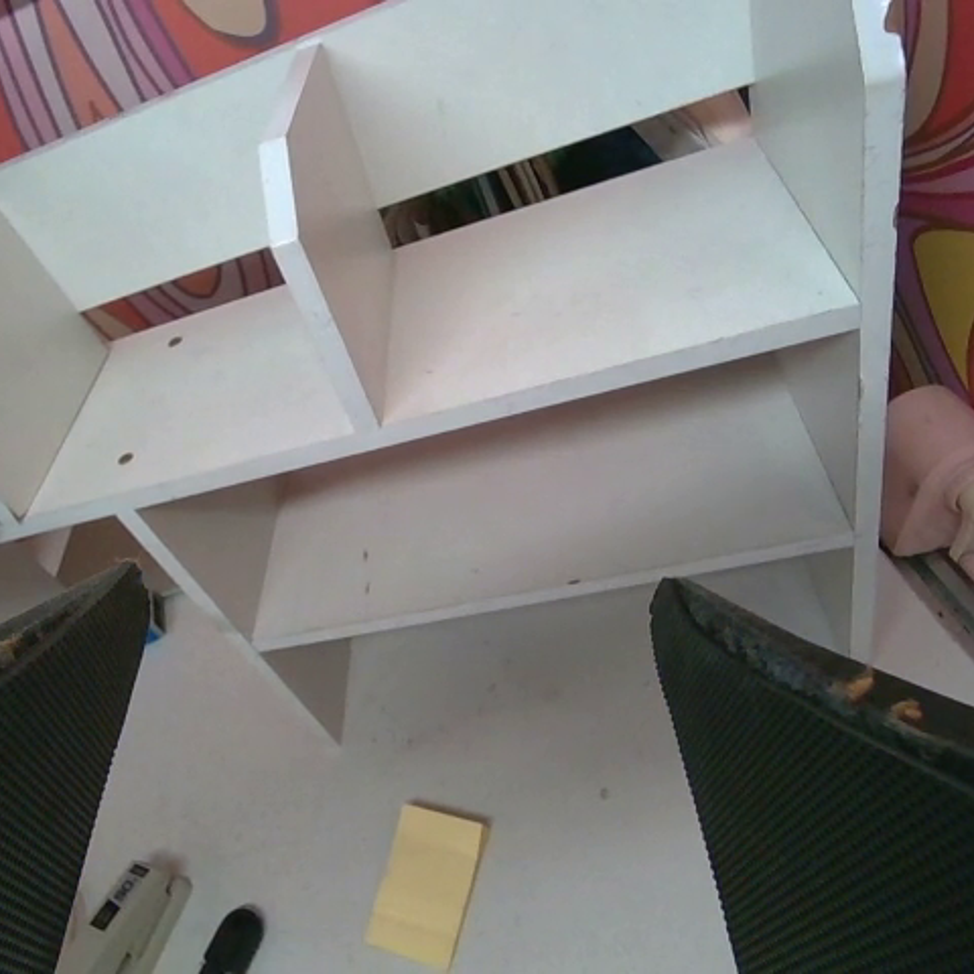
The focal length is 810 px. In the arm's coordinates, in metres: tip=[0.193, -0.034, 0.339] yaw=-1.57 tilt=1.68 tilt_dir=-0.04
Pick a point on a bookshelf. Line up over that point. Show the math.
Bookshelf: at (615, 384)
Where the gripper would land: below the image
Gap right in the image ≈ 0.051 m
Gap up in the image ≈ 0.158 m
Image right, in the arm's axes = (cos(yaw), sin(yaw)) = (cos(-1.57), sin(-1.57)) = (0.001, -1.000)
Image up, in the arm's axes = (-sin(yaw), cos(yaw)) = (1.000, 0.001)
Move = gap right * image right + gap up * image up = 0.051 * (0.001, -1.000) + 0.158 * (1.000, 0.001) = (0.158, -0.051) m
Goal = tip + move = (0.193, -0.034) + (0.158, -0.051) = (0.351, -0.085) m
Distance to move = sqrt(0.158^2 + (-0.051)^2) = 0.166 m
Lined up before the move (within 0.02 m)? 0.166 >= 0.02, so no
